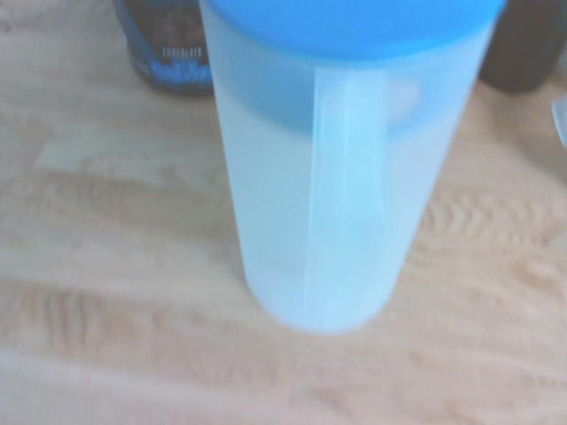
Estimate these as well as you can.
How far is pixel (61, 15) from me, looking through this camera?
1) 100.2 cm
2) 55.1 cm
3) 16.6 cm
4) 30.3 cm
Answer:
2
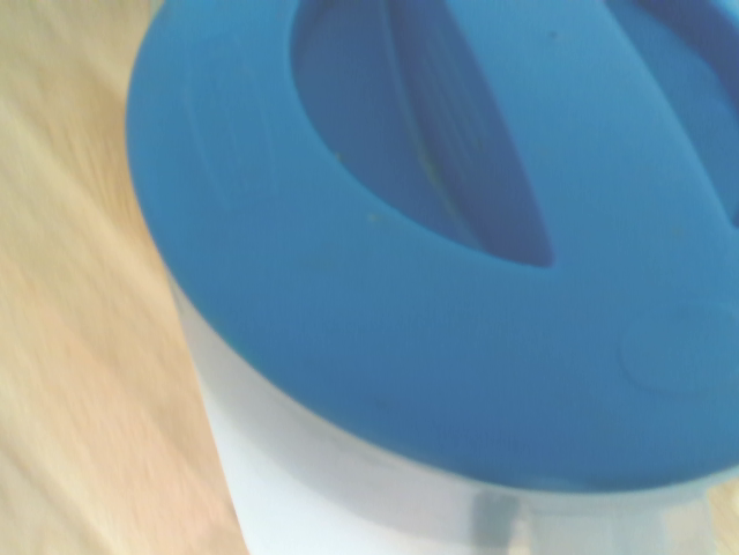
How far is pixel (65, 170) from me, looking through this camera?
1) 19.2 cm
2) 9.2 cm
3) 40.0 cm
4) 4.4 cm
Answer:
3
